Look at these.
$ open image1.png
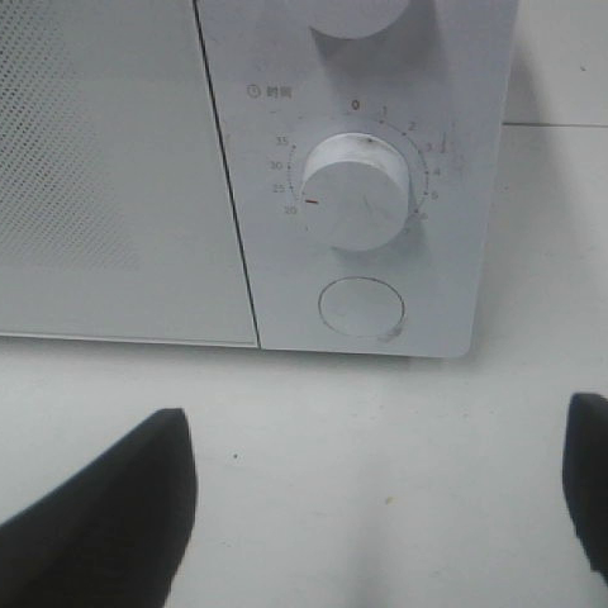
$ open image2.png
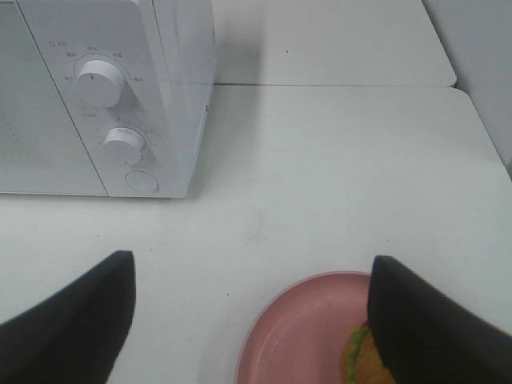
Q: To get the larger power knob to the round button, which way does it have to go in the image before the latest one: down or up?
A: down
